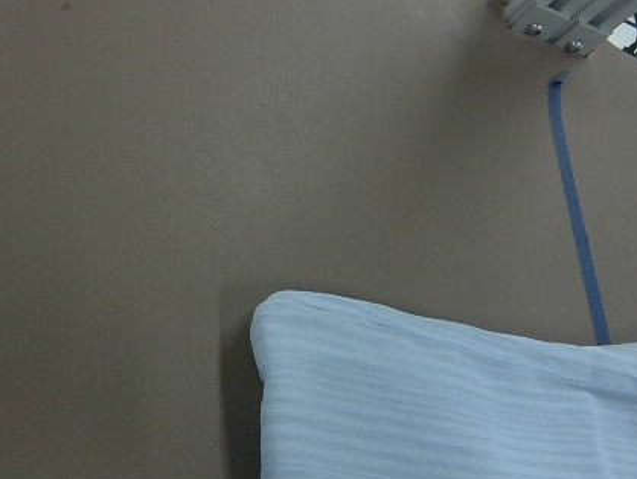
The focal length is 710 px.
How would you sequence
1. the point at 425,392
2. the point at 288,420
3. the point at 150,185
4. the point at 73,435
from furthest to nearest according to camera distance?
the point at 425,392 > the point at 150,185 > the point at 288,420 > the point at 73,435

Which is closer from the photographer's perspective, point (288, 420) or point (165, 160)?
point (288, 420)

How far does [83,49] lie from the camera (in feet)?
0.922

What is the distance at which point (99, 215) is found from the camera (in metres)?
0.255

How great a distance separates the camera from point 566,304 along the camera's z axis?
360 millimetres

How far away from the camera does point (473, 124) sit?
0.384m

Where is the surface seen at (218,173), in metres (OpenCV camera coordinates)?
(-0.041, -0.027, 0.290)

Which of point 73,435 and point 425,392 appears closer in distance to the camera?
point 73,435

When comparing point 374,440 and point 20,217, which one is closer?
point 20,217

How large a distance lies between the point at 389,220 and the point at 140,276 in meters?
0.122

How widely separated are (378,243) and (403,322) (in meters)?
0.039

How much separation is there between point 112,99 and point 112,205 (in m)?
0.047

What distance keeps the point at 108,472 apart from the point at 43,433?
24mm

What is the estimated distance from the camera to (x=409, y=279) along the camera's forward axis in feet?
1.041

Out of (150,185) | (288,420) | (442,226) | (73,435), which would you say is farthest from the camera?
(442,226)

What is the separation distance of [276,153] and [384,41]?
0.360ft

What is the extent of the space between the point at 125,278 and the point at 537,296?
0.665ft

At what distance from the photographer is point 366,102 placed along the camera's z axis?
1.150 ft

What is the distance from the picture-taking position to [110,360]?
0.236 m

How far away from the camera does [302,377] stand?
261mm

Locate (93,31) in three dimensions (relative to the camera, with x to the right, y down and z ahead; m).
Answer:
(-0.093, -0.087, 0.288)

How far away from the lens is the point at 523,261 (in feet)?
1.175

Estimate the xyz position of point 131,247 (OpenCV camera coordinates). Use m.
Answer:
(-0.069, 0.003, 0.257)
